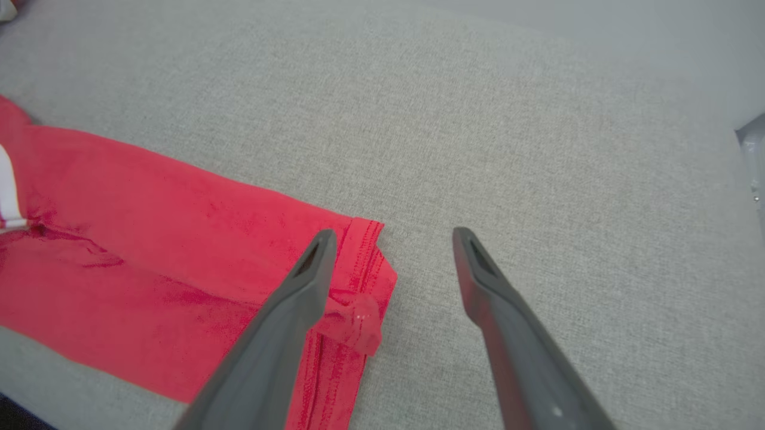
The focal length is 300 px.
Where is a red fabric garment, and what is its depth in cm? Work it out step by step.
Pixel: (150, 257)
Opposite edges: (135, 383), (205, 171)
Apparent span = sqrt((205 - 135)**2 + (383 - 171)**2) = 223 px
Physical span ~ 14.2 cm
Distance from the camera = focal length * physical span / apparent span = 300 * 14.2 / 223 = 19.1 cm
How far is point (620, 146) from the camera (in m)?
0.249
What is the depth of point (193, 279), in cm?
17.6
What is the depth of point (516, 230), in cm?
21.2
